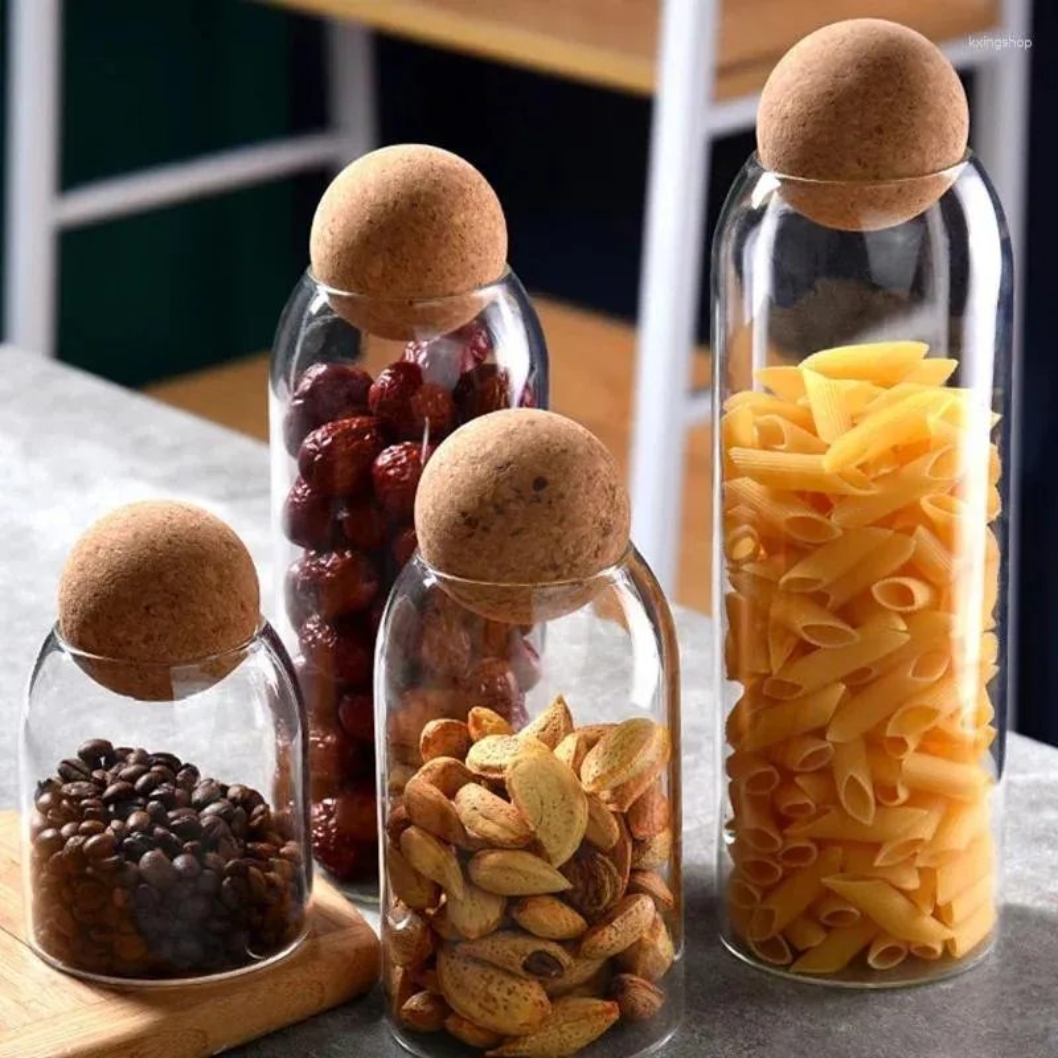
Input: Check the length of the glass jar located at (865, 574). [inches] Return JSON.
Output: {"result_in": 9.3}
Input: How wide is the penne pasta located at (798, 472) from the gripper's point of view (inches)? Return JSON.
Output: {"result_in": 0.4}
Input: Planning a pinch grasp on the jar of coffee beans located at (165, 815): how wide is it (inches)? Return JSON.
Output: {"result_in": 3.2}
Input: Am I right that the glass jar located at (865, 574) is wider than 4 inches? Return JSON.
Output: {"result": false}
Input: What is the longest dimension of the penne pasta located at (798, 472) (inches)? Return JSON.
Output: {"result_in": 1.7}
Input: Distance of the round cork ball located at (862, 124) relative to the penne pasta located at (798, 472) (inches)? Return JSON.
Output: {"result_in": 4.0}
